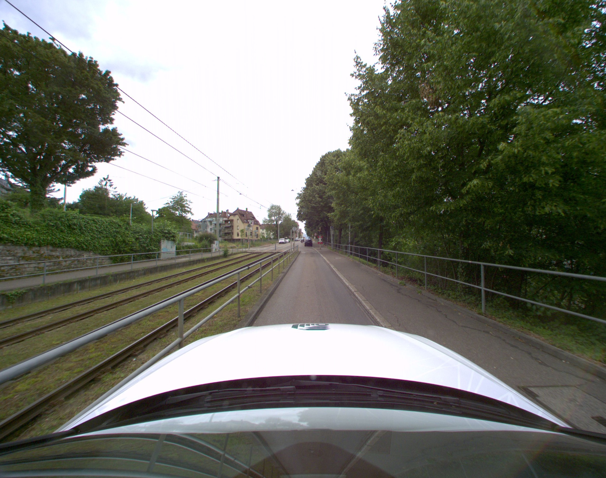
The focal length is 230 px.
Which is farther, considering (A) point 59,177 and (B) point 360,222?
(A) point 59,177

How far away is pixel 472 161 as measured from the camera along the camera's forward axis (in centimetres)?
382

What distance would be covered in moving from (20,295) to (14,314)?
3.41 feet

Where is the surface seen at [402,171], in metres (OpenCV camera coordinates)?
(2.22, -1.53, 5.28)

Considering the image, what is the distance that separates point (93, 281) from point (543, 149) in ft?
49.1

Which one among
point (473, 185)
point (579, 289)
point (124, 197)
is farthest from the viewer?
point (124, 197)

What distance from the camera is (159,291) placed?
994cm

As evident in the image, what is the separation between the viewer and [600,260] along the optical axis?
4294 mm

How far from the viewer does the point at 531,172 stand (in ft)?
9.96

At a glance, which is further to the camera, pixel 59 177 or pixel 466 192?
pixel 59 177

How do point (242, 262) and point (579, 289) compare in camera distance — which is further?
point (242, 262)

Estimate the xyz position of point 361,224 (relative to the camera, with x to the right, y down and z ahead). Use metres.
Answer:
(3.12, -0.73, 12.96)

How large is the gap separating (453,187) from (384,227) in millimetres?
7318

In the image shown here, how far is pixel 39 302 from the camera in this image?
25.8ft

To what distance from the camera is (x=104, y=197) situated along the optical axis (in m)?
52.5

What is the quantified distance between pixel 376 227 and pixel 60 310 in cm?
1355

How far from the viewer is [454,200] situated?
421 centimetres

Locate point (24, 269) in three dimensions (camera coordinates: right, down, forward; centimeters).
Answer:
(-1250, 141, 1001)

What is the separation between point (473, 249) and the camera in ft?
19.9

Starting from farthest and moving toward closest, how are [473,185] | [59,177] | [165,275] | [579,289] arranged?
[59,177] → [165,275] → [579,289] → [473,185]

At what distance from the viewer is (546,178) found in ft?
10.1

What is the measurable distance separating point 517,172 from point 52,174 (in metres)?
25.8

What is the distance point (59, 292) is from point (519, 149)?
551 inches
